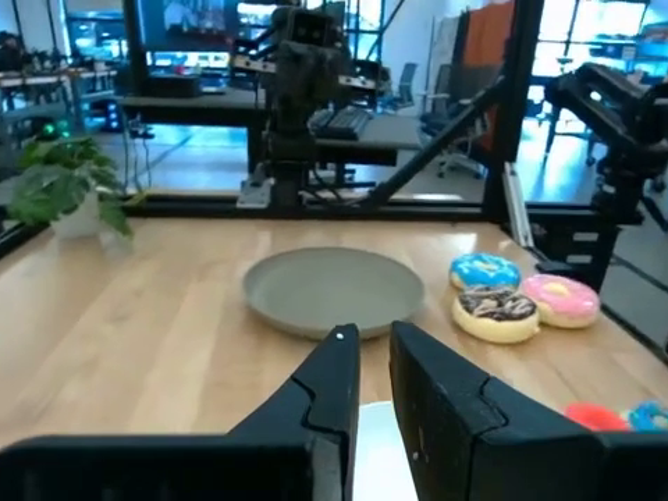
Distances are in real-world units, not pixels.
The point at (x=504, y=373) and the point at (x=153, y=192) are 65.9 cm apart.
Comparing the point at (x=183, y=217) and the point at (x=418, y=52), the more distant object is the point at (x=418, y=52).
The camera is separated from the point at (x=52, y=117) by 438.3 cm.
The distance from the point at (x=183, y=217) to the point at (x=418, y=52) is 389.9 cm.
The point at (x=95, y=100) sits 457.6 cm from the camera.
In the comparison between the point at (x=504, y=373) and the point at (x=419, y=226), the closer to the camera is the point at (x=504, y=373).
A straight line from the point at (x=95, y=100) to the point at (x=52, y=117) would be 44.3 cm long.
